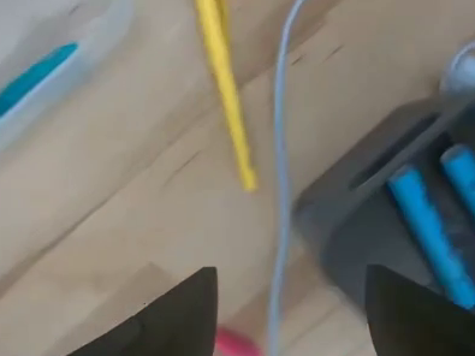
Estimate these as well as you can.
If the blue marker near (468, 177) were picked up and set down at the yellow marker near (221, 63), it would have traveled across the image to the left.
In image terms, the vertical direction the blue marker near (468, 177) must move to reach the yellow marker near (221, 63) is up.
